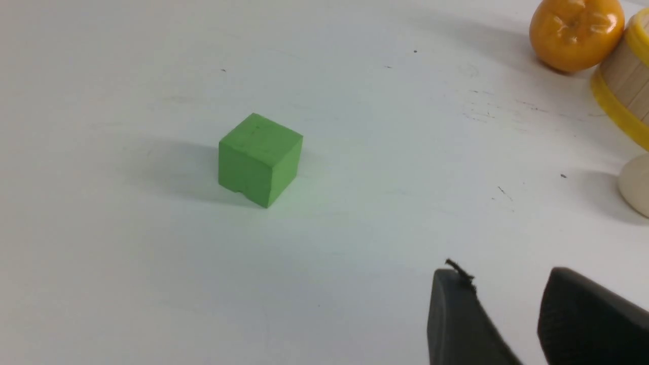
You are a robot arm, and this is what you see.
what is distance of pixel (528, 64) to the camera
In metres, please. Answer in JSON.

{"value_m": 0.464}

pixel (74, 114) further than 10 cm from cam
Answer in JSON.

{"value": true}

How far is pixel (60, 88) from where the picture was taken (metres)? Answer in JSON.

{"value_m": 0.305}

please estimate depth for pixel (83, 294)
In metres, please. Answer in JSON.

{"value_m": 0.209}

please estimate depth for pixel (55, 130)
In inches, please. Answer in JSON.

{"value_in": 10.9}

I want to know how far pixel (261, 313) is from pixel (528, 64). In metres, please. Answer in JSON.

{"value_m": 0.386}

